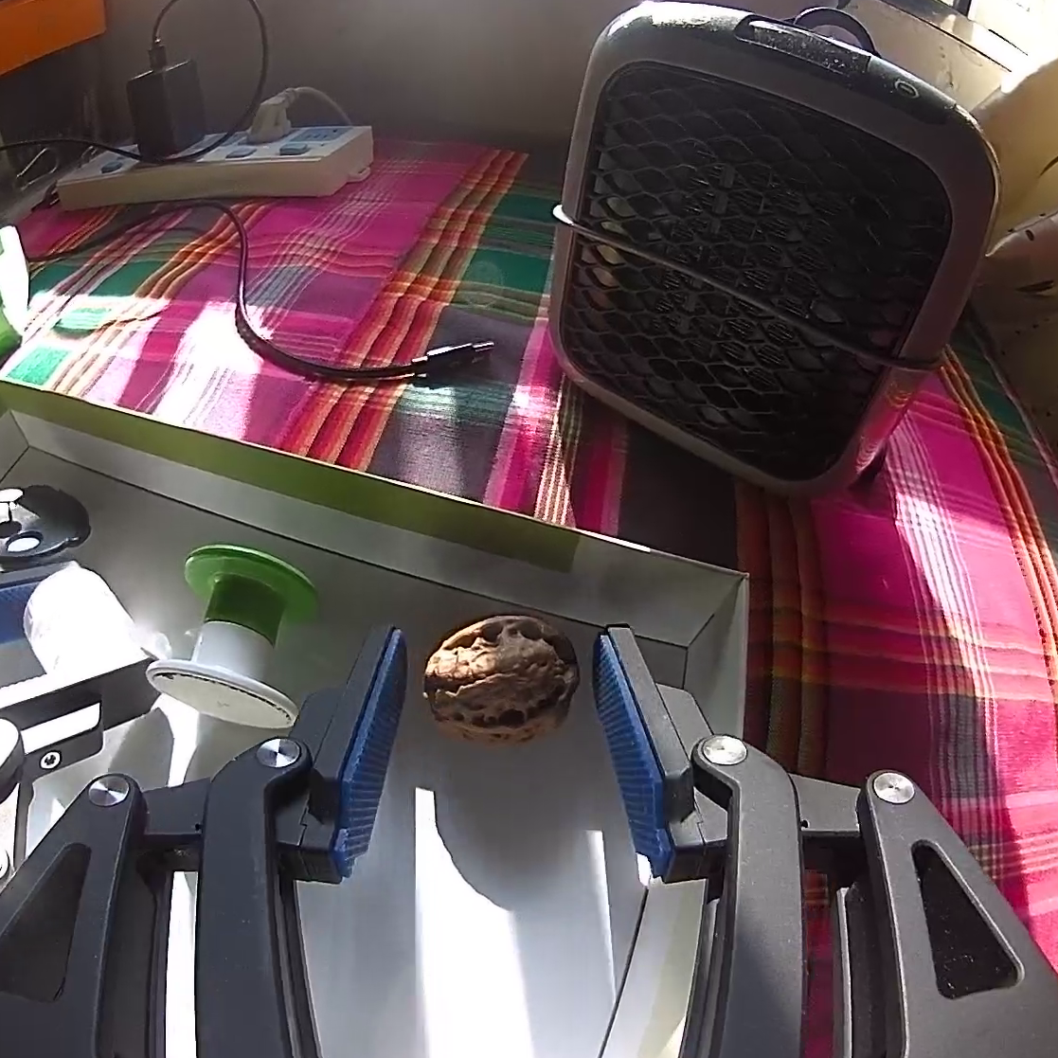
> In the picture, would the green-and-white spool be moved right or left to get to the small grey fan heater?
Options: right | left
right
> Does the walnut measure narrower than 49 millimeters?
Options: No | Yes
Yes
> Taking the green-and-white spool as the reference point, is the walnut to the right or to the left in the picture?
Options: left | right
right
